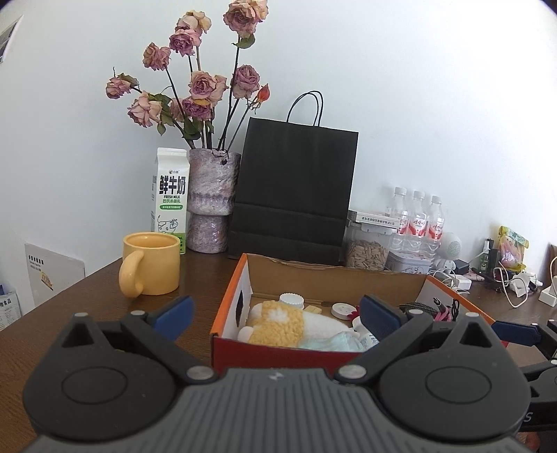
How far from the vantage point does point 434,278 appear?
385mm

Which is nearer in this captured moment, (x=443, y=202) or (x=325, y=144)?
(x=325, y=144)

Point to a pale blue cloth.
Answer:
[330, 343]

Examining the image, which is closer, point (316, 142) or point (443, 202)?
point (316, 142)

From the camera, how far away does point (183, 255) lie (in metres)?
0.557

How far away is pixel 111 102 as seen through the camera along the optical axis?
0.636 m

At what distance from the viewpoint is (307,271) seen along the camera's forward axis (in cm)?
40.4

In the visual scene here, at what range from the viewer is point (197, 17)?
0.387 meters

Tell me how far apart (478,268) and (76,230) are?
1.384 meters

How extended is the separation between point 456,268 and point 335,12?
2.842 ft

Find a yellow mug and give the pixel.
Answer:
(151, 263)

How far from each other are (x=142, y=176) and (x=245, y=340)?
0.646 m

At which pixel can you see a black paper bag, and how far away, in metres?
(296, 188), 0.567 metres

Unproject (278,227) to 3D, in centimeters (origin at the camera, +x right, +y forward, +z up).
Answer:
(0.4, 58.1, 1.3)

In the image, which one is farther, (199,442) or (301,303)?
(301,303)

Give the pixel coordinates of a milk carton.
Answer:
[170,198]

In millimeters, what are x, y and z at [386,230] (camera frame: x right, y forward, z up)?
(247, 551, 5)

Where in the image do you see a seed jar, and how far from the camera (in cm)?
[367,251], 57.7 cm

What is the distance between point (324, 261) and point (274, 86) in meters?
0.475

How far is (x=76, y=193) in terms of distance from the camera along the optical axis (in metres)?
0.693

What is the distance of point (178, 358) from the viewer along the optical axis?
0.210ft

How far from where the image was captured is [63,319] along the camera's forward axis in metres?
0.233
